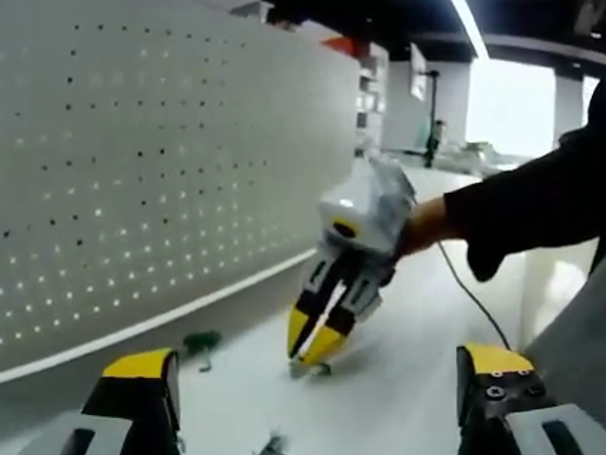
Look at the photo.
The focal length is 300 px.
please estimate depth for pixel column 337, row 308
Give it in centimeters. Format: JSON
Answer:
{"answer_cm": 27.3}
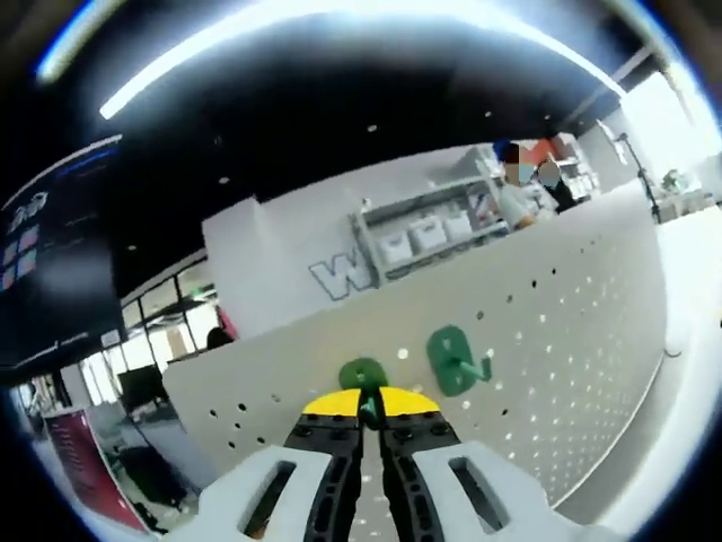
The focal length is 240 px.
please estimate depth for pixel column 248, row 332
Give it in centimeters. Format: JSON
Answer:
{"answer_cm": 224.2}
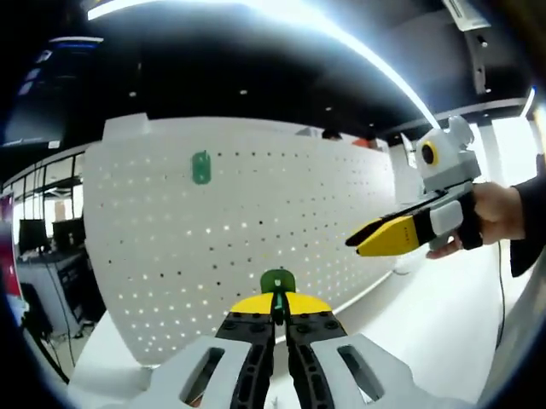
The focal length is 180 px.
please estimate depth for pixel column 139, row 180
Give it in centimeters. Format: JSON
Answer:
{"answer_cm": 18.5}
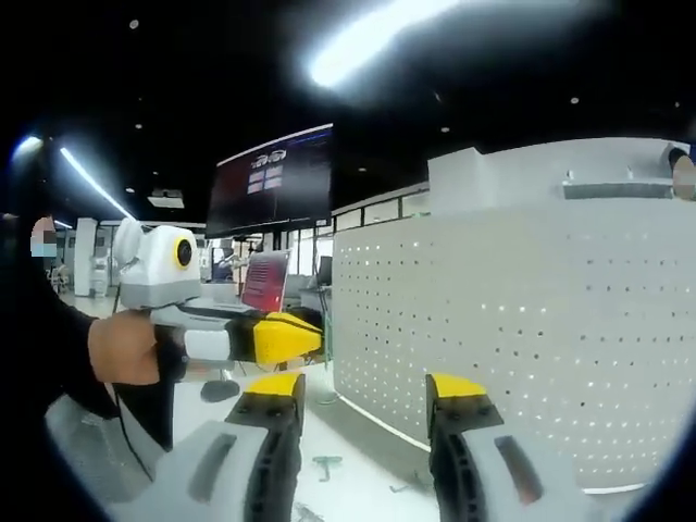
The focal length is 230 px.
please estimate depth for pixel column 440, row 305
Give it in centimeters. Format: JSON
Answer:
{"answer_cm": 28.9}
